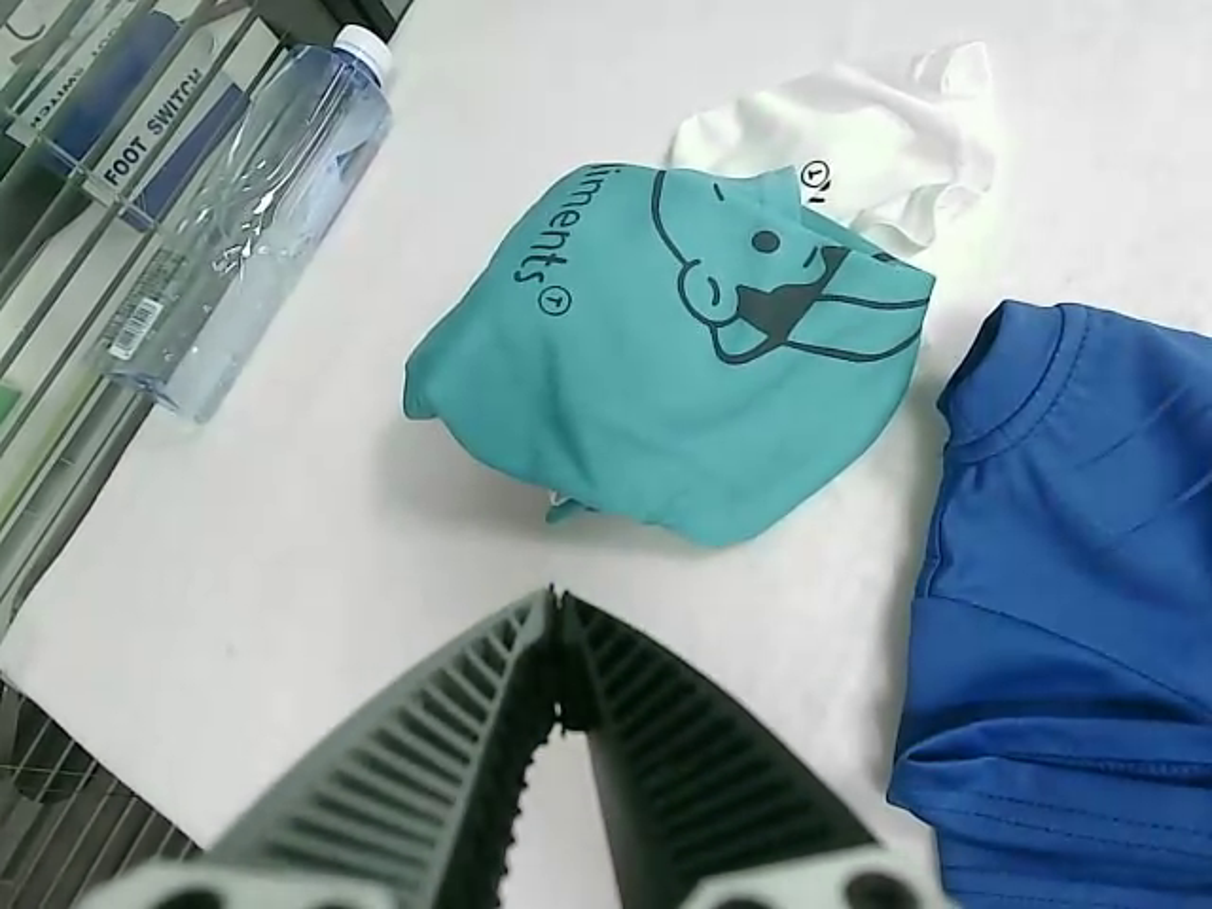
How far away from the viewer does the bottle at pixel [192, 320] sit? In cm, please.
Roughly 43.8 cm from the viewpoint.
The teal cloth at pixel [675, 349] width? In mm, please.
That'd be about 161 mm.
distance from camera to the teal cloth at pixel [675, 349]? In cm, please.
30.7 cm or so.
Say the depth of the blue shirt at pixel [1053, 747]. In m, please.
Estimated at 0.245 m.
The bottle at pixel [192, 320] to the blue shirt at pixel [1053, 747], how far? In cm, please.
About 41.9 cm apart.
